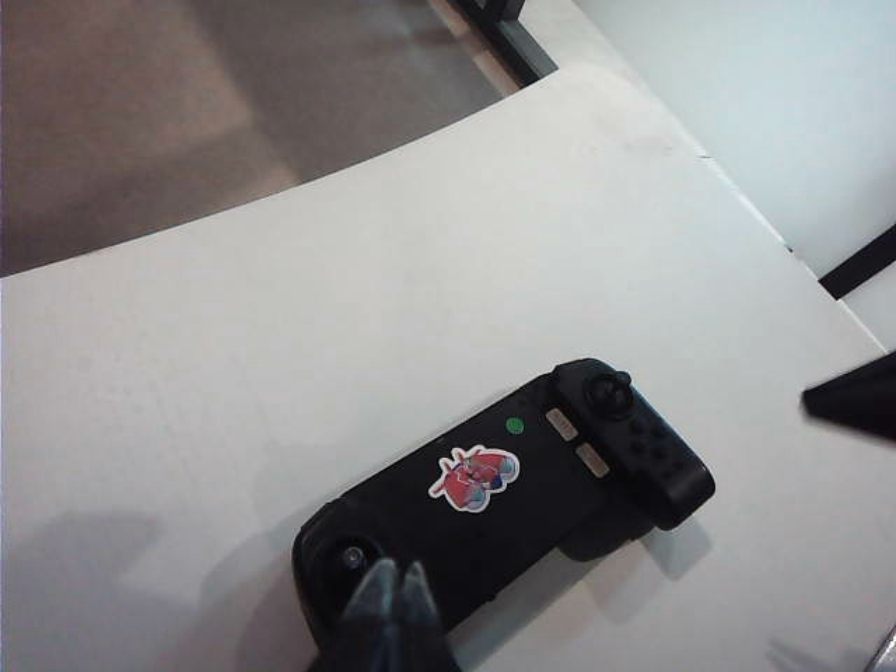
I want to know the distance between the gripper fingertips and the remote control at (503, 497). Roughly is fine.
Approximately 9 in.
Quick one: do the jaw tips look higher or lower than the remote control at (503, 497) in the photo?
Lower.
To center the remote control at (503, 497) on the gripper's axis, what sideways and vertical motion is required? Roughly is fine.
Right: 1 in / down: 6 in.
